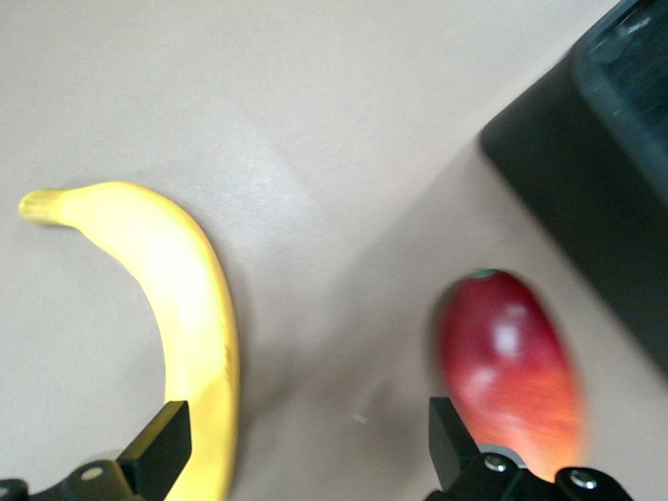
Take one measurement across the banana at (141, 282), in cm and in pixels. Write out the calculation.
Real span ~ 15.5 cm
Opposite edges: (91, 184), (234, 460)
Apparent span = sqrt((234 - 91)**2 + (460 - 184)**2) = 311 px
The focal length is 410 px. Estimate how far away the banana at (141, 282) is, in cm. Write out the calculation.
Depth = focal length * real span / apparent span = 410 * 15.5 / 311 = 20.4 cm
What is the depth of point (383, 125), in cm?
23.6
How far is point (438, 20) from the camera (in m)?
0.241
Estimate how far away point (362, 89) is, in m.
0.235
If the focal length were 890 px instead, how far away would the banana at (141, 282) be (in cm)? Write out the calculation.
Depth = focal length * real span / apparent span = 890 * 15.5 / 311 = 44.4 cm
